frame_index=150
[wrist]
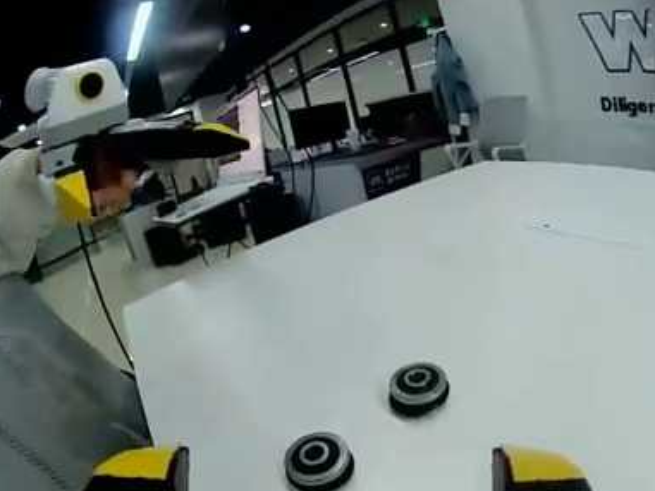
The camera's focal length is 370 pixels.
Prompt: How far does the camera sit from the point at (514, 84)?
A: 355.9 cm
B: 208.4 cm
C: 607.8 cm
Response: B

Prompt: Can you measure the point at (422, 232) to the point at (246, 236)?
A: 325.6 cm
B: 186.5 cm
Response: A

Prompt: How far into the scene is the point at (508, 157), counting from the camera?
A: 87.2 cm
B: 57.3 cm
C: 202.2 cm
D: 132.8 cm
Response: C

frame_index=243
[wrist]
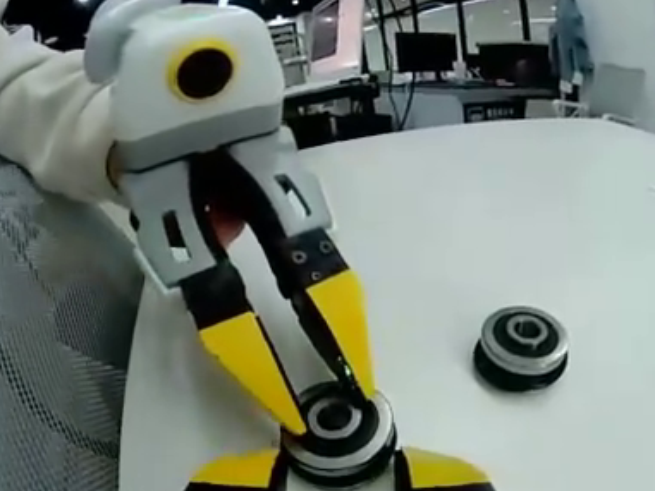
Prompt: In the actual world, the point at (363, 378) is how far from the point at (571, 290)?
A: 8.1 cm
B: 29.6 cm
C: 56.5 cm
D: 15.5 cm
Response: D

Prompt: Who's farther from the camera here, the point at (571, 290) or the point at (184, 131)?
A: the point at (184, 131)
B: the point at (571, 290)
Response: B

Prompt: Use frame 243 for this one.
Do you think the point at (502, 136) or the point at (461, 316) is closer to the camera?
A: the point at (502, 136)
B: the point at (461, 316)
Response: B

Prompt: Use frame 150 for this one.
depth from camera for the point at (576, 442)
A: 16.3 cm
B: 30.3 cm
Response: A

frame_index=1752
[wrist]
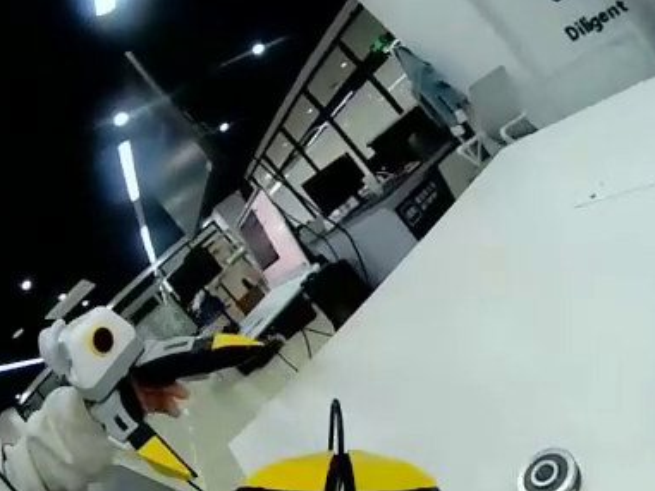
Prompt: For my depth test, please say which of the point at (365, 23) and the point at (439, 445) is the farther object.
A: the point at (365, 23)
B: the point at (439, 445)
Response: A

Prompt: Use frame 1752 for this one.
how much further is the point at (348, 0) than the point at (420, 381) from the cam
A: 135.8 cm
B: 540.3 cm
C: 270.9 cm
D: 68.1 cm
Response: C

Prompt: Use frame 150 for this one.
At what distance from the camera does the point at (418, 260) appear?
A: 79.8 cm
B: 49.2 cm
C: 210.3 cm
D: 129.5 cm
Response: B

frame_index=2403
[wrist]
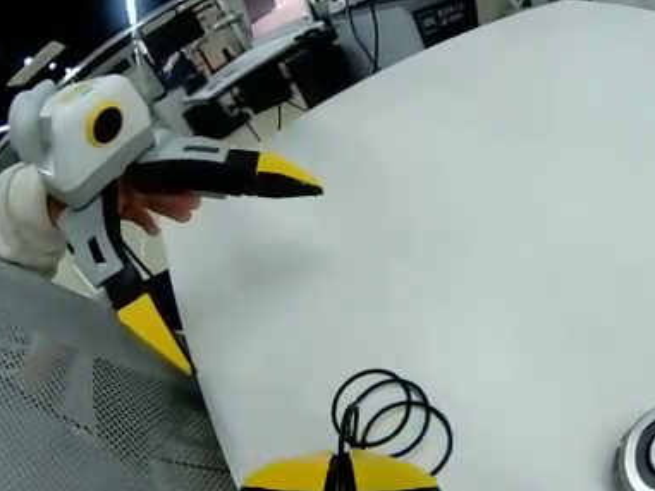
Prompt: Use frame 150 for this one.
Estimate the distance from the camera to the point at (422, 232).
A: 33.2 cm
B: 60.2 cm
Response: B

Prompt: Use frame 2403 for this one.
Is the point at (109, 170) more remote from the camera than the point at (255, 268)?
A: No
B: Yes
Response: A

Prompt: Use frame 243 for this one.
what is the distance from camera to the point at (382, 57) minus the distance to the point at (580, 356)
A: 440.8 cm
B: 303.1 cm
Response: A

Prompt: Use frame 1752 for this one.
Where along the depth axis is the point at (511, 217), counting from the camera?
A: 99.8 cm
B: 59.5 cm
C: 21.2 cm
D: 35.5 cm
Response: B

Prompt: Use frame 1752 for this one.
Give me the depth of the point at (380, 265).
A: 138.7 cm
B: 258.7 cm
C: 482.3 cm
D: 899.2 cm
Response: B

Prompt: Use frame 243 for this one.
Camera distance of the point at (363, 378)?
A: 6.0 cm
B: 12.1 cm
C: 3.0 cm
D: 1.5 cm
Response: B

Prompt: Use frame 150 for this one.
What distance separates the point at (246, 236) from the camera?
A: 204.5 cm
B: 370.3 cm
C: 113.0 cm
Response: B

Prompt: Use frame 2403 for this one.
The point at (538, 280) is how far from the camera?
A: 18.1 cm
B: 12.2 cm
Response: A

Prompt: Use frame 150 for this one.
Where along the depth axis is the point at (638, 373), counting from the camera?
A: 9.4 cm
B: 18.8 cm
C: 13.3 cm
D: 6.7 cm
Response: B

